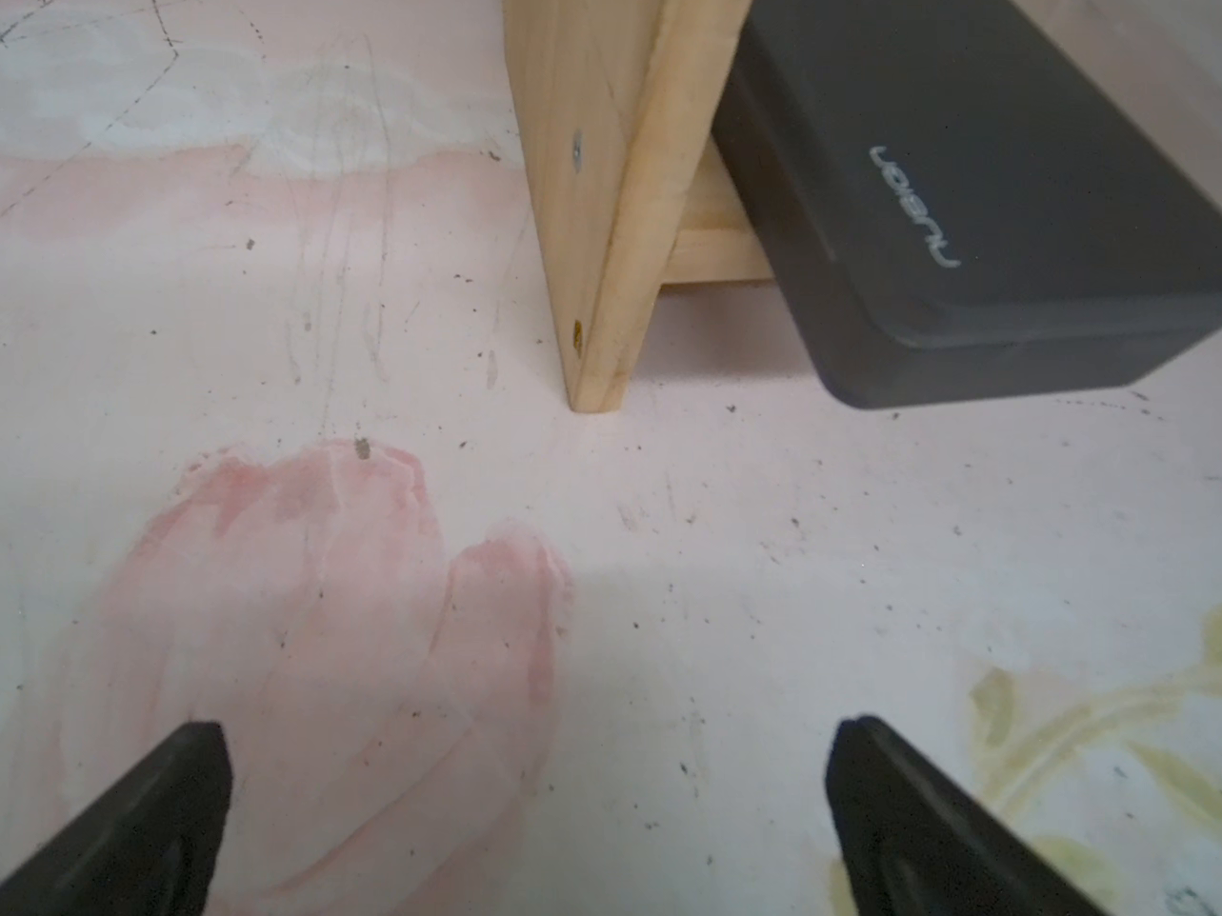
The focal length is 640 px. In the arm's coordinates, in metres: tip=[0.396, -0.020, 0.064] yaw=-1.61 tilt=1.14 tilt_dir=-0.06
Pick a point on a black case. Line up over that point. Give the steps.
Black case: at (1013, 183)
Going straight down, the gripper lands at: (520, 805)
Error right in the image ≈ 0.083 m
Error up in the image ≈ 0.076 m
Image right, in the arm's axes = (cos(yaw), sin(yaw)) = (cos(-1.61), sin(-1.61)) = (-0.039, -0.999)
Image up, in the arm's axes = (-sin(yaw), cos(yaw)) = (0.999, -0.039)
Move = error right * image right + error up * image up = 0.083 * (-0.039, -0.999) + 0.076 * (0.999, -0.039) = (0.073, -0.086) m
Goal = tip + move = (0.396, -0.020) + (0.073, -0.086) = (0.469, -0.106) m
Distance to move = sqrt(0.073^2 + (-0.086)^2) = 0.113 m
Lined up to begin with (within 0.02 m)? 0.113 >= 0.02, so no
